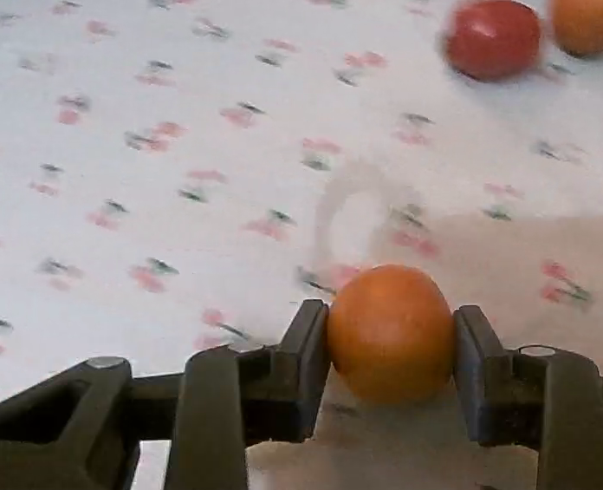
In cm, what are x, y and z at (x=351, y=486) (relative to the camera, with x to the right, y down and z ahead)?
(1.1, 6.2, 15.8)

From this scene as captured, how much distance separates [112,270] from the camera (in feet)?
0.66

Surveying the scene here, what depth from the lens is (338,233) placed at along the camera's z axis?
0.20m

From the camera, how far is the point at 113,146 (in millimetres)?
226

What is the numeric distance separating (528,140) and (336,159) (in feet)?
0.21

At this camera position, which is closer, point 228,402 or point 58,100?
point 228,402

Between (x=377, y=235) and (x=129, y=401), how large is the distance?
0.361 ft

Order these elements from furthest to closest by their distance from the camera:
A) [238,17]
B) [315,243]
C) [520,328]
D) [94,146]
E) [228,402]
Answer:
[238,17], [94,146], [315,243], [520,328], [228,402]

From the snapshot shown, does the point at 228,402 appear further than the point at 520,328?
No

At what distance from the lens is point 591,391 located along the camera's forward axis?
9.0 cm

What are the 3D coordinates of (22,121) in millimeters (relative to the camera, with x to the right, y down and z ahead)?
(-113, -46, 238)

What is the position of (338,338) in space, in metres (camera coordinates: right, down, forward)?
(0.008, 0.022, 0.149)

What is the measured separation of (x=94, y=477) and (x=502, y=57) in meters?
0.18

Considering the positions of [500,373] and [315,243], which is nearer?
[500,373]

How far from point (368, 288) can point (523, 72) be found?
0.12 meters

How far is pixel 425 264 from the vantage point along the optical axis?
0.19 meters

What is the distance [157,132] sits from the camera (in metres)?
0.23

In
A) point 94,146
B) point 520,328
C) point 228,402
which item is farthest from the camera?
point 94,146

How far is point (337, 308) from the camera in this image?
15.2 centimetres

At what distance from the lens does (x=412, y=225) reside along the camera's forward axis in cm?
19.5

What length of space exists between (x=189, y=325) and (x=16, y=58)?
157 mm

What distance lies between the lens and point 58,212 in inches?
8.43
